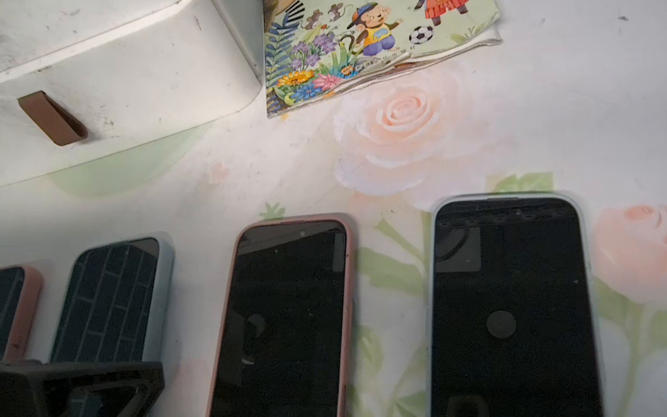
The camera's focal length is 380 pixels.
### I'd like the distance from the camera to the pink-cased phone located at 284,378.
around 19.4 cm

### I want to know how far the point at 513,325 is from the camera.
around 17.0 cm

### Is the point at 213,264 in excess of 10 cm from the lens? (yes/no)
yes

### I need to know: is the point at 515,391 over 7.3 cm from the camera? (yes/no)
yes

